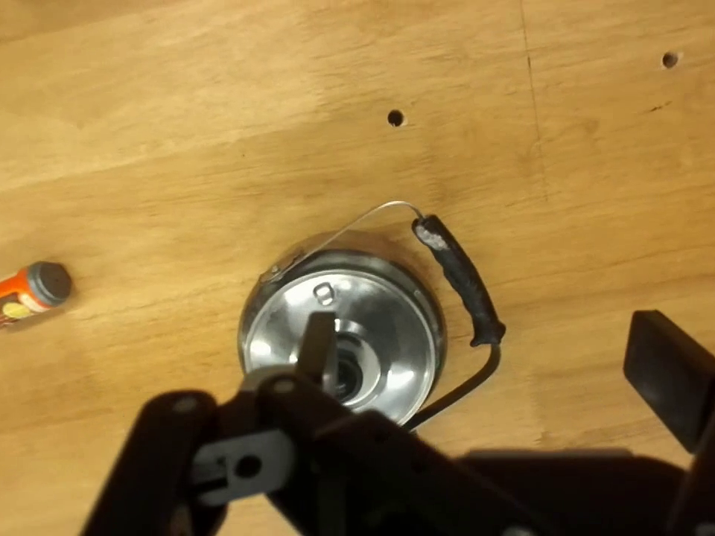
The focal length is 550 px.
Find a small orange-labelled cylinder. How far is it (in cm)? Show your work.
Position in the image: (15, 296)
Endpoints: (6, 278), (25, 318)
Size in the image = sqrt((25 - 6)^2 + (318 - 278)^2) = 44 px
Physical size ≈ 2.5 cm
Distance = focal length * physical size / size in the image = 550 * 2.5 / 44 = 31.2 cm
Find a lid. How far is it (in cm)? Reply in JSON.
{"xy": [386, 321], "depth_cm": 26.9}
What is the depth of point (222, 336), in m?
0.35
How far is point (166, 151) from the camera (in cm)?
32.3
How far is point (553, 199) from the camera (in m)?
0.33
